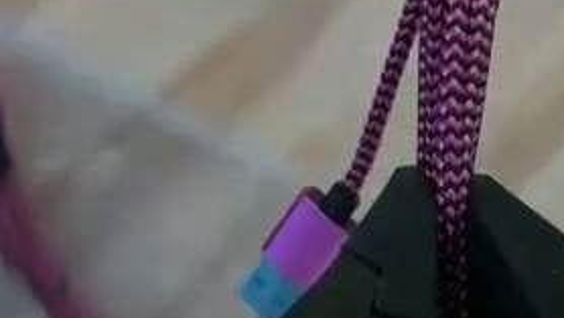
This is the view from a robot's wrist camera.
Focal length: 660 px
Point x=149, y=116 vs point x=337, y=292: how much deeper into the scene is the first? 0.174 m
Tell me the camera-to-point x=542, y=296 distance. 0.064 m
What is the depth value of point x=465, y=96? 0.088 m
